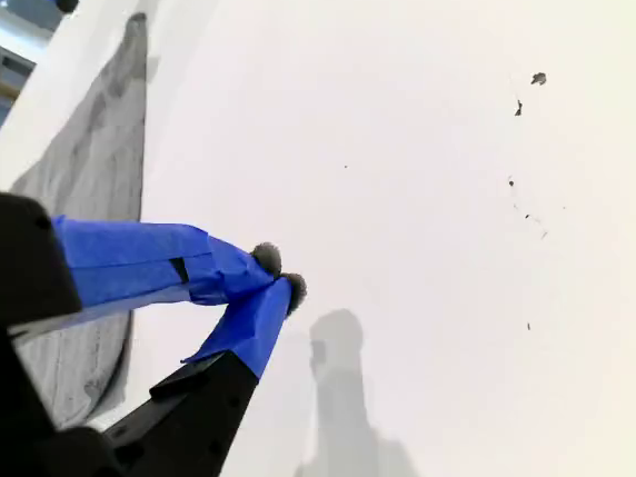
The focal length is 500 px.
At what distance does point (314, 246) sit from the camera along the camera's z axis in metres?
0.18

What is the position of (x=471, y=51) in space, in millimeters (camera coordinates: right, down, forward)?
(47, -57, 153)

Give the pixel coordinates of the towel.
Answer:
(86, 187)

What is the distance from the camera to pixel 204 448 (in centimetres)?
8.4

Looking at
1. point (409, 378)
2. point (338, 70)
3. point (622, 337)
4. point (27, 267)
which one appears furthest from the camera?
point (338, 70)

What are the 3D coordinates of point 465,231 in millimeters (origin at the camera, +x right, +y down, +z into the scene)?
(40, -2, 138)

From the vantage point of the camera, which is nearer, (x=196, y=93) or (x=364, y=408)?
(x=364, y=408)

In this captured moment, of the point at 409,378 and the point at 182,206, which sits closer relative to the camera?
the point at 409,378

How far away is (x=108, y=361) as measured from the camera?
0.26 metres

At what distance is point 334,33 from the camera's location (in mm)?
210

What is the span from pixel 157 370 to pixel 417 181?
0.15 metres

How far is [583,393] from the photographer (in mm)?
107

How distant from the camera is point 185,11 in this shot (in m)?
0.34

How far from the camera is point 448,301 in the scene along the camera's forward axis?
0.14 meters

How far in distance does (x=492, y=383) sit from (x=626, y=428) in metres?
0.03

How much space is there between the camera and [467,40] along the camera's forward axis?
0.511 feet

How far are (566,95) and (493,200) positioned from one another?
0.03m

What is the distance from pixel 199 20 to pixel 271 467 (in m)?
0.27
